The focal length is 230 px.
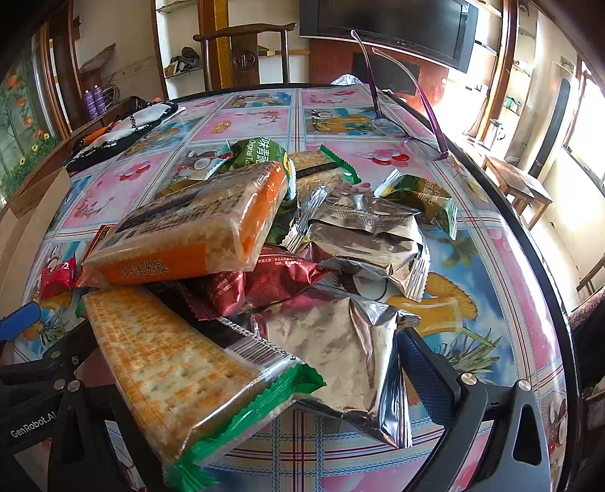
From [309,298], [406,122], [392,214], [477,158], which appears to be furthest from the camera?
[477,158]

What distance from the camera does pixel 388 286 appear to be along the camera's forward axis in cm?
13.1

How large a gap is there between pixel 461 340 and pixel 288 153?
0.23 meters

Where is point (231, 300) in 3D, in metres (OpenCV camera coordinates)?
(-0.024, 0.014, 0.082)

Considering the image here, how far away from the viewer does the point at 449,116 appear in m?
1.35

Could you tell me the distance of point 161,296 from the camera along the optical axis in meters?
0.09

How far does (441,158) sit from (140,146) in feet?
1.41

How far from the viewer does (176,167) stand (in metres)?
0.21

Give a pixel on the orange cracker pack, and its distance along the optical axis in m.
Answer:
(196,227), 0.071 m

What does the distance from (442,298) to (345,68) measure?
1628 mm

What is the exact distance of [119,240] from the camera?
8.9 cm

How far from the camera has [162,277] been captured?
8.0cm

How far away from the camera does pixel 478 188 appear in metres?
0.18

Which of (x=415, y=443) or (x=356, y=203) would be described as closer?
(x=415, y=443)

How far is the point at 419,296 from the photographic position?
0.12 meters

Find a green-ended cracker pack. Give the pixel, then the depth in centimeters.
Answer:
[182,371], 5.7 centimeters

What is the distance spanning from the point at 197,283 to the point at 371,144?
24.5 cm

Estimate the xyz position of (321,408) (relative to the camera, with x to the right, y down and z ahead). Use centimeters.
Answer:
(0.9, 5.8, 7.8)

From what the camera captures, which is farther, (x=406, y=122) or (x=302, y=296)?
(x=406, y=122)

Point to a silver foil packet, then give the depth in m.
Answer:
[340,352], 0.088 m
